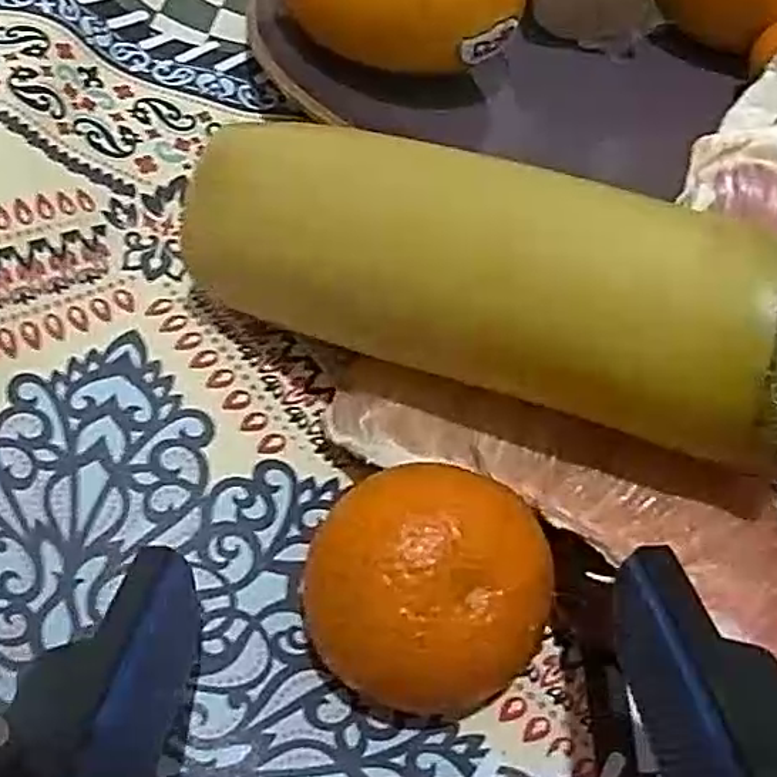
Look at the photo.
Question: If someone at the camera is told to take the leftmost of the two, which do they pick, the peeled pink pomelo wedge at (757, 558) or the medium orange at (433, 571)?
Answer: the medium orange

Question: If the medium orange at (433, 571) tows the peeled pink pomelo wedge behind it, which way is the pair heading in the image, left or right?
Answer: left

